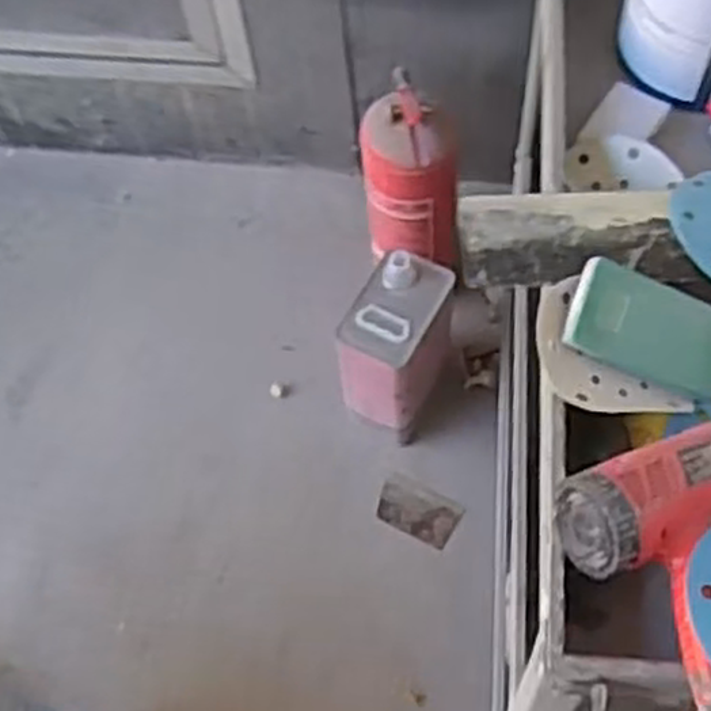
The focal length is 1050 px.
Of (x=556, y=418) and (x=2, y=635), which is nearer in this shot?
(x=556, y=418)

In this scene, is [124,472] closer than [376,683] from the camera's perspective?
No

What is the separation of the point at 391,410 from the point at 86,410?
0.479 meters

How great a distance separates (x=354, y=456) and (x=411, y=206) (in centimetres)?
37.7

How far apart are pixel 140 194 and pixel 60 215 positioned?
0.429 feet

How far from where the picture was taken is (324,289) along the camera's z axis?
5.292 ft

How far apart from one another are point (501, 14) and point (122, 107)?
0.629 metres

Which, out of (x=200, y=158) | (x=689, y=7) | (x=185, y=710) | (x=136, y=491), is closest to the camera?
(x=689, y=7)

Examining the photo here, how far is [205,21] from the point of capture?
1.458 m

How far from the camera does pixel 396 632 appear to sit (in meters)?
1.408

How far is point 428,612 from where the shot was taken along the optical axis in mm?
1416

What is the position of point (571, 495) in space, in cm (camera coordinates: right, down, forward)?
(14.4, 9.4, 69.7)

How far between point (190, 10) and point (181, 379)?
533 millimetres

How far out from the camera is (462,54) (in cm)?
143.7

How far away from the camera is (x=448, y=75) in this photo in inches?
57.93

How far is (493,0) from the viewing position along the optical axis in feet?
4.425

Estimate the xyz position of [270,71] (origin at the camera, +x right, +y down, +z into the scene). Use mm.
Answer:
(-122, -410, 1516)

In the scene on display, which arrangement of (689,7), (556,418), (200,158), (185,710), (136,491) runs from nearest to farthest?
1. (556,418)
2. (689,7)
3. (185,710)
4. (136,491)
5. (200,158)

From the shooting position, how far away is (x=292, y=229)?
5.403 ft

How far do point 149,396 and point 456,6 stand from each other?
0.719 m

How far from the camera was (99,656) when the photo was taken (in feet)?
4.651

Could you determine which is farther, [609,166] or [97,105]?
[97,105]

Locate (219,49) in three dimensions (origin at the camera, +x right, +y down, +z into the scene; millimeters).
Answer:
(-193, -434, 1494)
